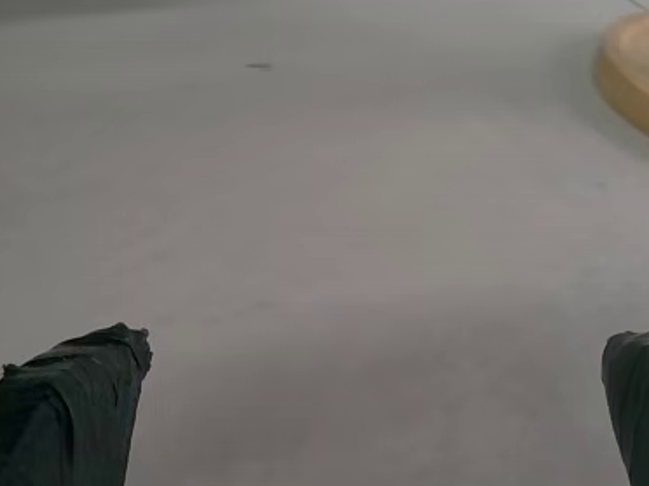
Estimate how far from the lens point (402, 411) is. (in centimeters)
Point (402, 411) is at a depth of 14.3cm.
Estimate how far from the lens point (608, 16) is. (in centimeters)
Point (608, 16) is at a depth of 32.3cm.
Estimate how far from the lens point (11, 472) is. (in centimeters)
Point (11, 472) is at a depth of 5.9cm.
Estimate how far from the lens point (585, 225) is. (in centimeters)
Point (585, 225) is at a depth of 20.3cm.
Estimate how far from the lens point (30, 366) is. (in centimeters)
Point (30, 366) is at a depth of 7.9cm.
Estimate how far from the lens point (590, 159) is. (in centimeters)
Point (590, 159) is at a depth of 23.2cm.
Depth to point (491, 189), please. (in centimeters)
The z-distance from the camera to point (491, 189) is 21.3cm.
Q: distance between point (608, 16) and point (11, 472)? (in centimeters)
As the crow flies, point (608, 16) to point (11, 472) is 33.1cm.
